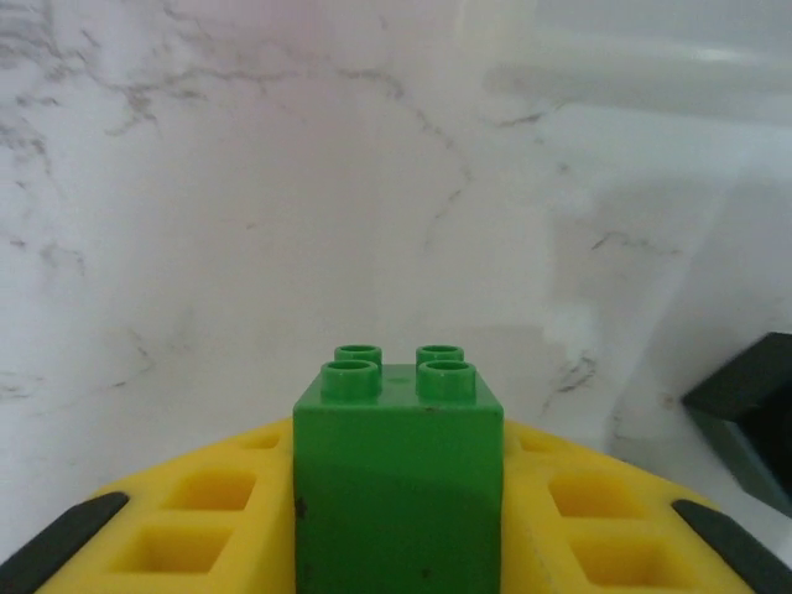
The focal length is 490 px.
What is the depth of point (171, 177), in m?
0.131
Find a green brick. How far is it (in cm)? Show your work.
Location: (400, 442)
Opposite edges: (293, 469), (501, 469)
Apparent size = 501 - 293 = 208 px
Actual size ≈ 3.1 cm
Depth = focal length * actual size / apparent size = 490 * 3.1 / 208 = 7.3 cm
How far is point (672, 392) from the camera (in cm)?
13.3
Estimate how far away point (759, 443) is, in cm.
11.0
